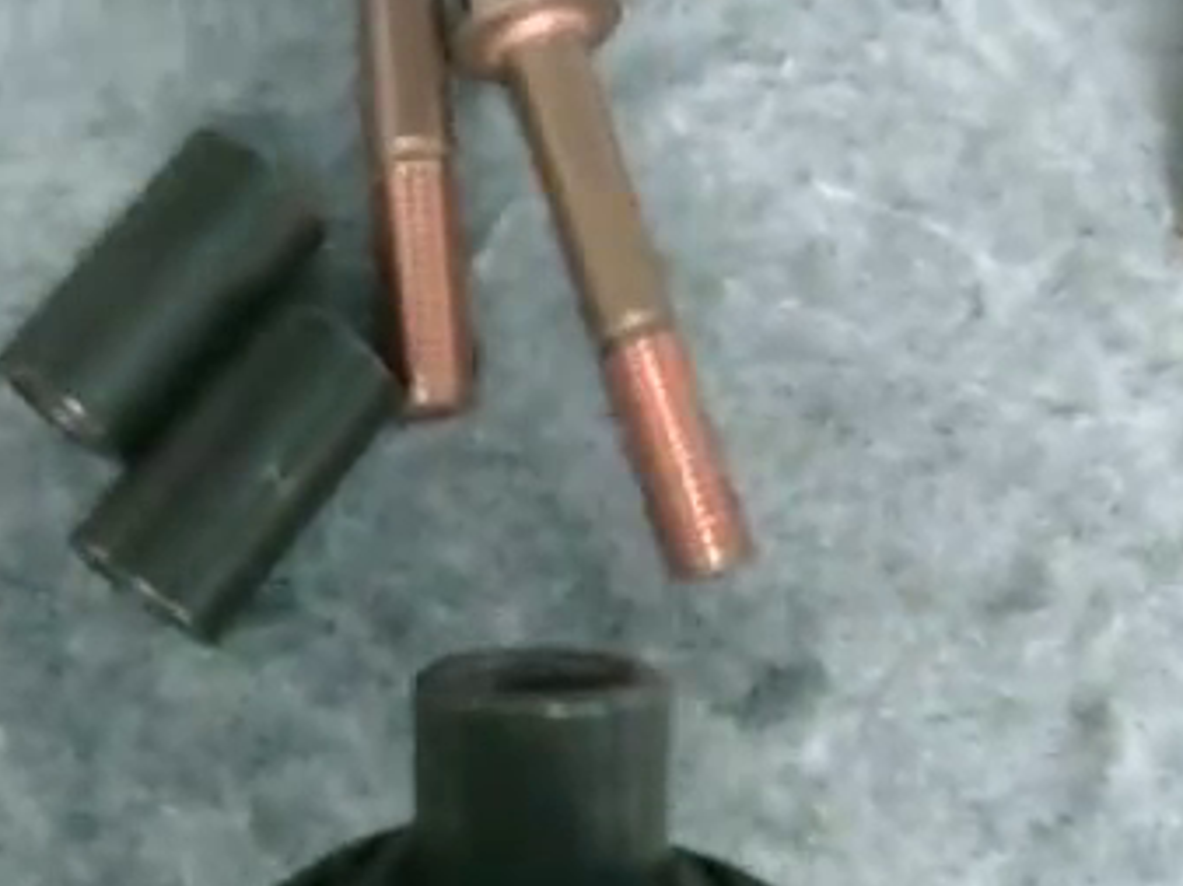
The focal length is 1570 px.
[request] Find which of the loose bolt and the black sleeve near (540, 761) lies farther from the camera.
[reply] loose bolt
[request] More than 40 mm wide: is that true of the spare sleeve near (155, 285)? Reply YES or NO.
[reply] NO
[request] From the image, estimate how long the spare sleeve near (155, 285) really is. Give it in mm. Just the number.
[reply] 36
